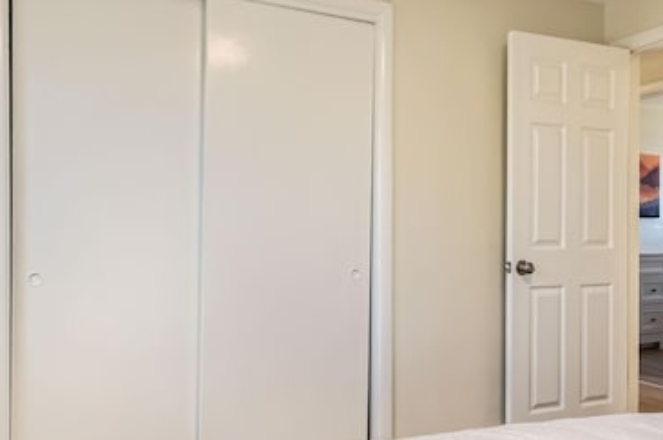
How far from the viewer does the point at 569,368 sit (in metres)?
2.74

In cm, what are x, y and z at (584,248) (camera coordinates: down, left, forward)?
(14, -121, 279)

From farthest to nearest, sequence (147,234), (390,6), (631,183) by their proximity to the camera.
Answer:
(631,183) > (390,6) > (147,234)

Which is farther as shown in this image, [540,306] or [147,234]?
[540,306]

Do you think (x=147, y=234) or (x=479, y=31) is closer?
(x=147, y=234)

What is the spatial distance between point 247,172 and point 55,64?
779mm

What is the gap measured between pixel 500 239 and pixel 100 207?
1.82 metres

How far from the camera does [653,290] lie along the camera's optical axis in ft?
17.8

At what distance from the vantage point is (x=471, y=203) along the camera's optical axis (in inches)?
106

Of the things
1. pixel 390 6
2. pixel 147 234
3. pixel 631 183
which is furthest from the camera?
pixel 631 183

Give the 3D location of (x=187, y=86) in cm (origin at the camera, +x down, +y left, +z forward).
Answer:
(-51, 56, 214)

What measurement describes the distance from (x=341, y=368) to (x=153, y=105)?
131cm

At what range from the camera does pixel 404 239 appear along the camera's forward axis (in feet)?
8.25

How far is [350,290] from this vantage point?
240 centimetres

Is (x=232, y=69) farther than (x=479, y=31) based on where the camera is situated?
No

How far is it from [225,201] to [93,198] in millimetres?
485

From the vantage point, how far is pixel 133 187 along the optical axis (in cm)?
204

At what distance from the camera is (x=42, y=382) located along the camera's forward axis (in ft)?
6.19

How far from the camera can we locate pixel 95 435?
6.44ft

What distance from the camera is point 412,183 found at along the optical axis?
2.54 metres

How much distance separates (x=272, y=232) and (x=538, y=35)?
1614mm

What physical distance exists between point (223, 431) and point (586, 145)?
2126 millimetres

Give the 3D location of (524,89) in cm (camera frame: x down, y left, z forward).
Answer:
(-59, -88, 266)
